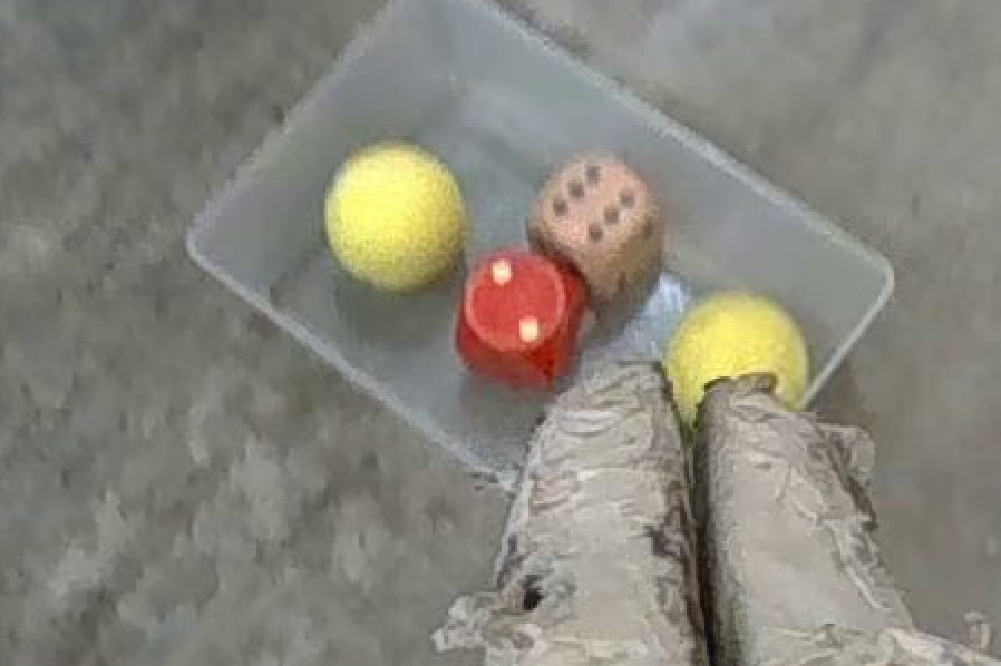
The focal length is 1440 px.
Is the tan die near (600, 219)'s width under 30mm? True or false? false
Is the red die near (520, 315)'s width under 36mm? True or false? false
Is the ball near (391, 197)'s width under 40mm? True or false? false
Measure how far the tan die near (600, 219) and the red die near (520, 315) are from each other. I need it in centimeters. 5.8cm
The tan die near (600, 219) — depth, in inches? 25.4in
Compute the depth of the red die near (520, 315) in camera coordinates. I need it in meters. 0.635m
